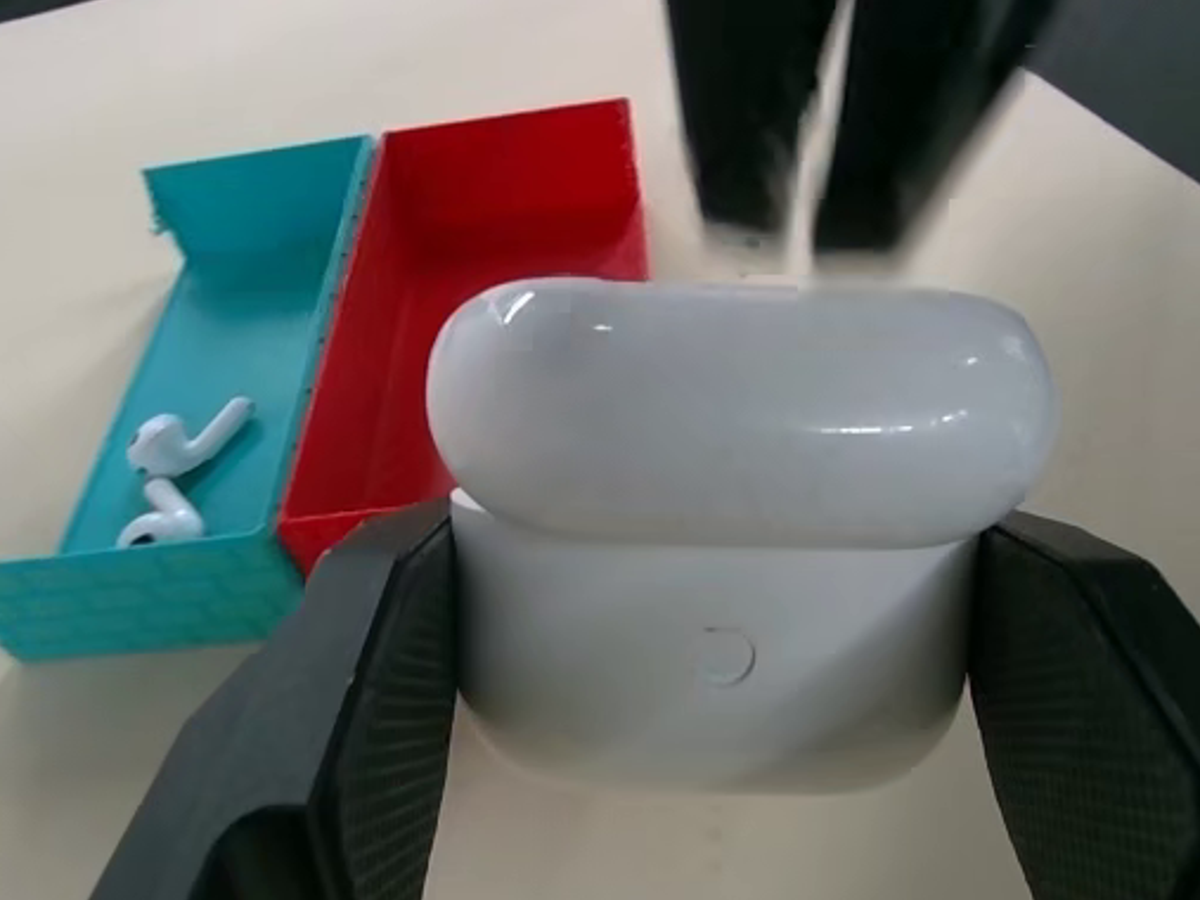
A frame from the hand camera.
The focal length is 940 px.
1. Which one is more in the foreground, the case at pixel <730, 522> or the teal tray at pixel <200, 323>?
The case sits closer.
